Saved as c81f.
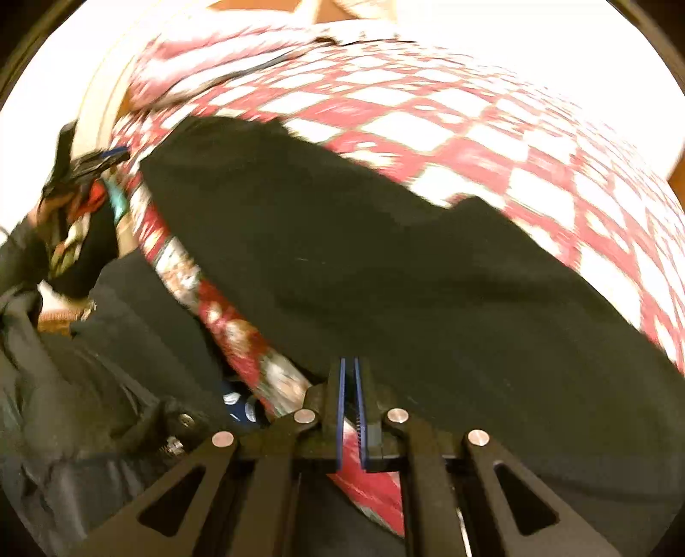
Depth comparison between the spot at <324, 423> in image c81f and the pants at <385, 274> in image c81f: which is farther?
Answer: The pants at <385, 274> in image c81f.
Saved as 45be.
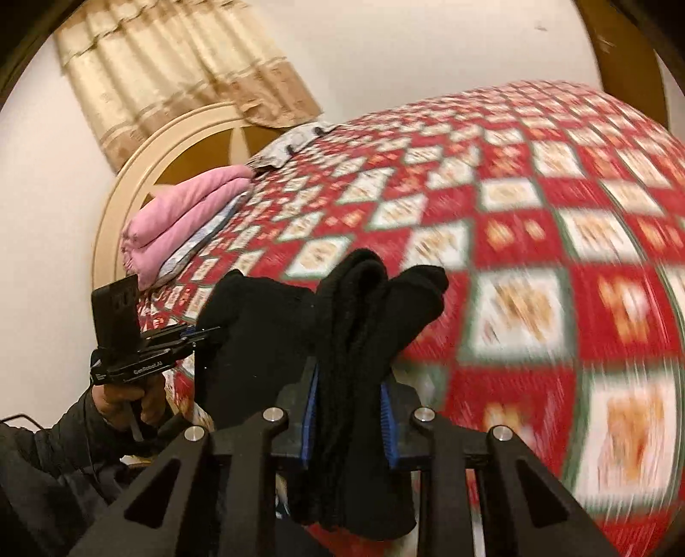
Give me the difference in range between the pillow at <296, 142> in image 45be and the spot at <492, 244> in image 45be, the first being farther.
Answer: Roughly 91.9 centimetres.
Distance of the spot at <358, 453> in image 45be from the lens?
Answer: Roughly 8.8 centimetres.
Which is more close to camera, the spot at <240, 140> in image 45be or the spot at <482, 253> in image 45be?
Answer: The spot at <482, 253> in image 45be.
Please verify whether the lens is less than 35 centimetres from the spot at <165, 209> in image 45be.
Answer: No.
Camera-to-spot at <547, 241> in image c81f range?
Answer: Roughly 17.8 centimetres.
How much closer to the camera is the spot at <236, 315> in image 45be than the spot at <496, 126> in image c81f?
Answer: 5.5 centimetres.
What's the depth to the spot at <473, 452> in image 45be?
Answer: Roughly 6.0 centimetres.
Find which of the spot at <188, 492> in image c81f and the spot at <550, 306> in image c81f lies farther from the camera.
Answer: The spot at <550, 306> in image c81f.
